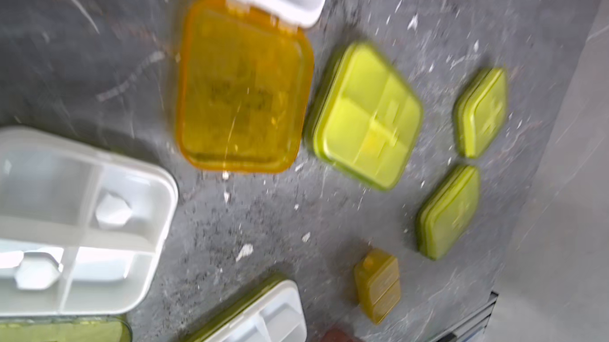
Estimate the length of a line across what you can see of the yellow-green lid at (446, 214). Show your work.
Real size: about 10.2 cm
Endpoints: (419, 250), (479, 173)
Size in pixels = sqrt((479 - 419)^2 + (250 - 173)^2) = 98 px
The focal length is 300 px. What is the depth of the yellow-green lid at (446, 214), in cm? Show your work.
Distance from the camera = focal length * real size / size in pixels = 300 * 10.2 / 98 = 31.2 cm
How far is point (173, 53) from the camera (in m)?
0.13
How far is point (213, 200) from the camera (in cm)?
16.4
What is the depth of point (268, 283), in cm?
20.5
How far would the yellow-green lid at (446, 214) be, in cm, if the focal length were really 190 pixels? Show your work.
Distance from the camera = focal length * real size / size in pixels = 190 * 10.2 / 98 = 19.8 cm
